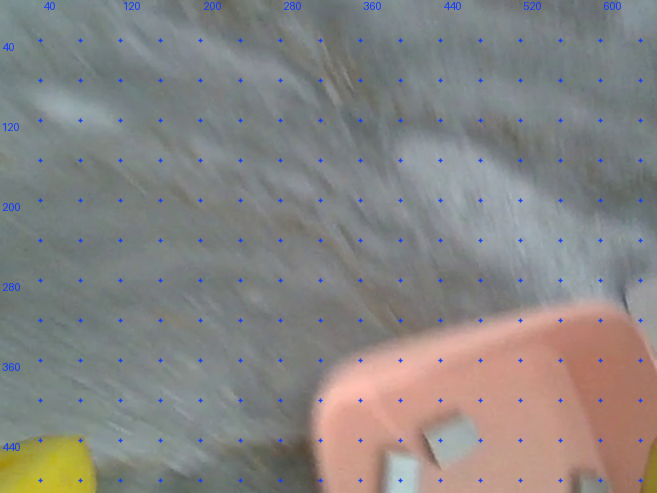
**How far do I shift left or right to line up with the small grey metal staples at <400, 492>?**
right: 1.2 cm

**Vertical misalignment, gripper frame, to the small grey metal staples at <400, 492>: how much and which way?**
down: 10.8 cm

